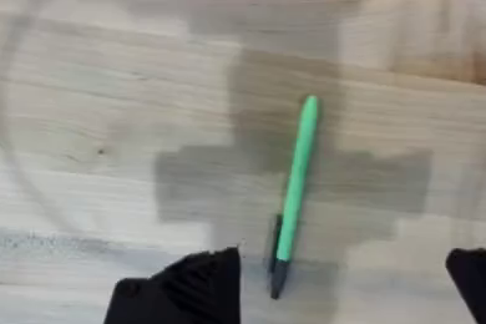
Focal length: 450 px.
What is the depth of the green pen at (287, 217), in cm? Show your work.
Real size ~ 14.4 cm
Endpoints: (272, 296), (312, 96)
Size in the image = sqrt((312 - 272)**2 + (296 - 96)**2) = 204 px
Distance = focal length * real size / size in the image = 450 * 14.4 / 204 = 31.8 cm
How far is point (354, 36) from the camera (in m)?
0.281
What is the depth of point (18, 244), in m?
0.317
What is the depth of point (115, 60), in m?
0.277
